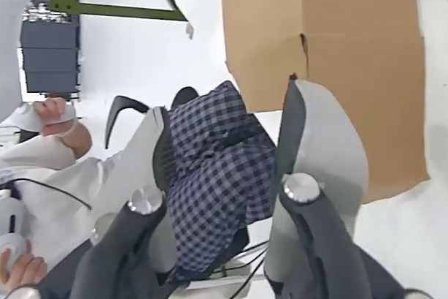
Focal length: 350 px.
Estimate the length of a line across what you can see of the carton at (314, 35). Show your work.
True size ~ 11.7 cm
Endpoints: (225, 44), (419, 25)
Size in the image = sqrt((419 - 225)**2 + (44 - 25)**2) = 195 px
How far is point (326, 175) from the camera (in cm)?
9.4
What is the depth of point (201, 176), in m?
0.70
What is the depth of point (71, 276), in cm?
7.7
